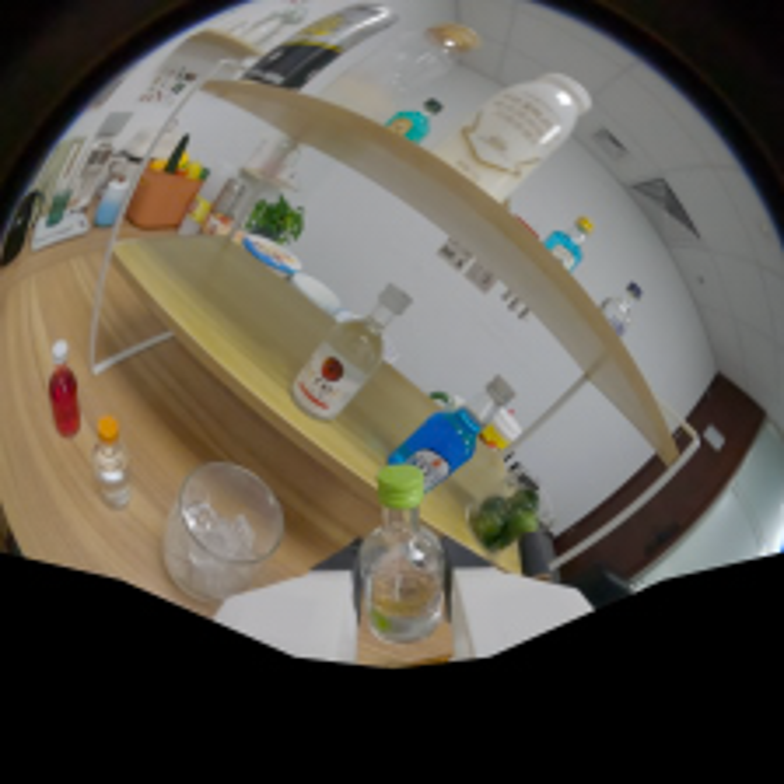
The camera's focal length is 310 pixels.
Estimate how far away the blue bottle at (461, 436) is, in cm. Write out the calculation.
Physical size ≈ 3.5 cm
Edge pixels: (438, 413), (475, 450)
Apparent size = √((475 - 438)² + (450 - 413)²) = 52 px
Depth = focal length × physical size / apparent size = 310 × 3.5 / 52 = 20.9 cm
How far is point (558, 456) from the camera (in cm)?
216.5
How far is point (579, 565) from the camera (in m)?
2.02
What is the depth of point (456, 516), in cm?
22.6
